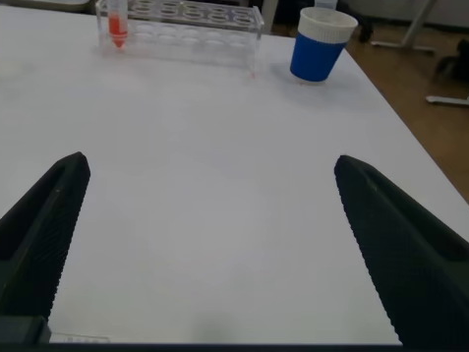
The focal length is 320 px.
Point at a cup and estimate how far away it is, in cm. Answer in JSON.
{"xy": [326, 26], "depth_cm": 41.8}
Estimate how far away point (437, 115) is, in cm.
194.5
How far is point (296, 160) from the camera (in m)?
0.355
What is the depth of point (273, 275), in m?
0.250
